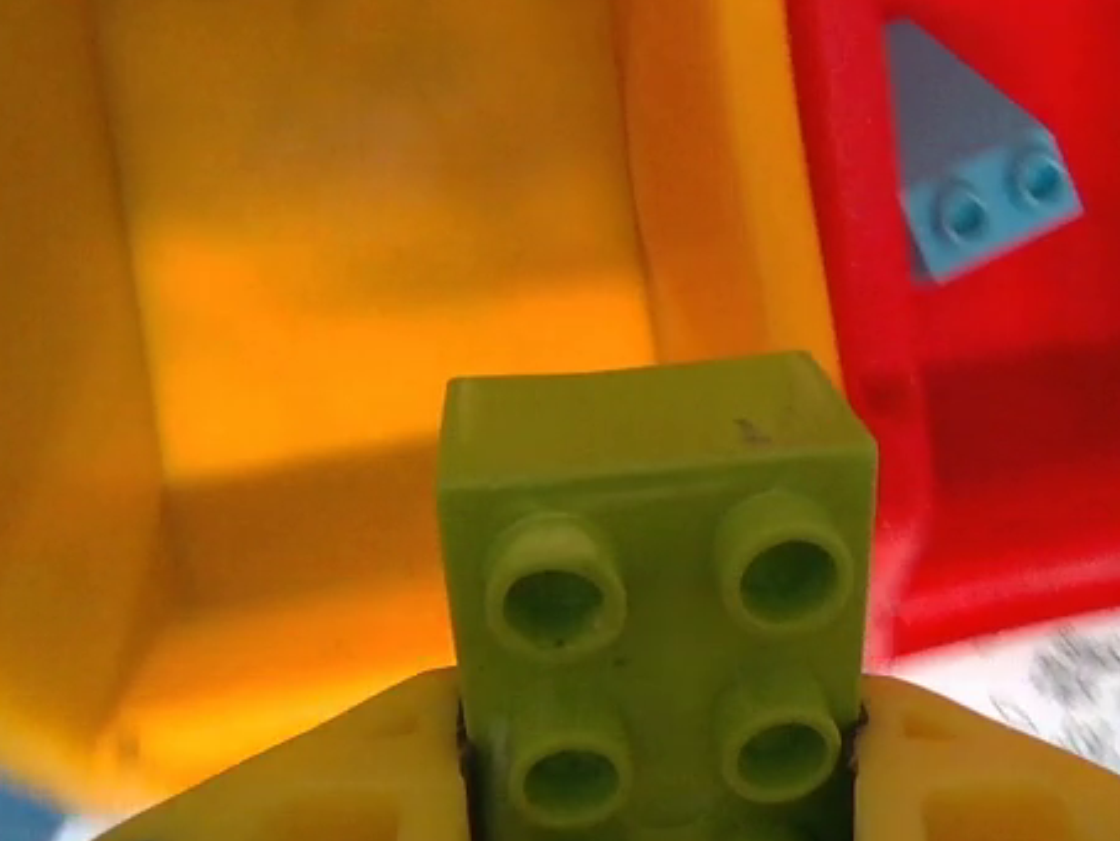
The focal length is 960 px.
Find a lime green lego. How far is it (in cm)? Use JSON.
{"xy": [659, 526], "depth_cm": 6.6}
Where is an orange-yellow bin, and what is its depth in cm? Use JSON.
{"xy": [275, 109], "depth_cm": 18.5}
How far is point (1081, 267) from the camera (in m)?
0.214
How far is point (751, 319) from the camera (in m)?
0.130
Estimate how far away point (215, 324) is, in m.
0.184
